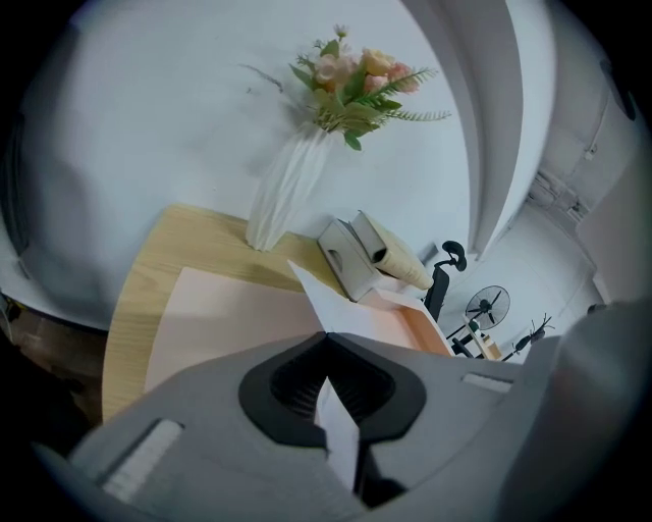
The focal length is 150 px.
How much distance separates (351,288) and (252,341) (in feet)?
0.695

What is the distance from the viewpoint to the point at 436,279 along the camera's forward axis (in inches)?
28.55

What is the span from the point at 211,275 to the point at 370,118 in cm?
29.8

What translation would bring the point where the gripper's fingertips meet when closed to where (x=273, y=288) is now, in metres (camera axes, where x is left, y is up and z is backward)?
(0.086, 0.010, -0.110)

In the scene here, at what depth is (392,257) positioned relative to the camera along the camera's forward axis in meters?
0.259

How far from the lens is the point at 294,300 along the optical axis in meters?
0.227

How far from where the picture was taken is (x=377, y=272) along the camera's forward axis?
277mm

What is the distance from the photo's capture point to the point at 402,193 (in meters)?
0.438

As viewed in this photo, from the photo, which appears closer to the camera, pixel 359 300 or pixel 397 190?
pixel 359 300

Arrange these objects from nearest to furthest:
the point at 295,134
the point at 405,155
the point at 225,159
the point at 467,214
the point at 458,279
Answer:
the point at 295,134 → the point at 225,159 → the point at 405,155 → the point at 467,214 → the point at 458,279

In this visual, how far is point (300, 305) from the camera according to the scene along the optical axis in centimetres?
22.6

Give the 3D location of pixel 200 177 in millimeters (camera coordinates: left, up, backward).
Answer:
(221, 143, -207)

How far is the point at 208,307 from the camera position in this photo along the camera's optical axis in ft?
0.476

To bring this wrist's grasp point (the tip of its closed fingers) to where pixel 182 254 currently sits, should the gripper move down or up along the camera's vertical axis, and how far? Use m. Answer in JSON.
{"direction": "up", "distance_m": 0.059}

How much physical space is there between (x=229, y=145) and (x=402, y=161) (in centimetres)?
40.8

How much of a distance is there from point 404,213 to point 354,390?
575mm

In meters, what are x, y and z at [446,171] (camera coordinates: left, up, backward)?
(-0.454, 0.328, -0.446)

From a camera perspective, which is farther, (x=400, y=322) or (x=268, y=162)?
(x=400, y=322)

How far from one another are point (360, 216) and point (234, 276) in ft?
0.951

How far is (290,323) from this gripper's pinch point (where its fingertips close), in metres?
0.108

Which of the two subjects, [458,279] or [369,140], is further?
[458,279]

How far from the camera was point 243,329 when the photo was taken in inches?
6.09

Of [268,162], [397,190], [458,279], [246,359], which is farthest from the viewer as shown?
[458,279]

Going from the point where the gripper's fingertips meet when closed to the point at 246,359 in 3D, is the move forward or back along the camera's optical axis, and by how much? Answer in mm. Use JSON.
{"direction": "back", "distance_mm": 42}

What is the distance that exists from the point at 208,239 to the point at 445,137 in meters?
0.674

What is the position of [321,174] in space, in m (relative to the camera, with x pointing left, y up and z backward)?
(0.010, 0.179, -0.304)

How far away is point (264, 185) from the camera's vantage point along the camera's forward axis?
203 mm
